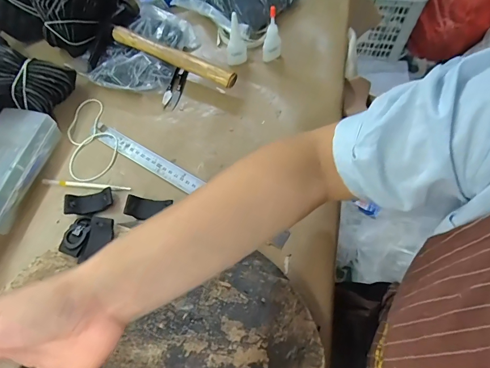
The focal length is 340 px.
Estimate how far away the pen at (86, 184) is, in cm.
45.9
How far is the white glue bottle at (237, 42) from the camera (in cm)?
51.3
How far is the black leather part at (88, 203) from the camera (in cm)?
43.9
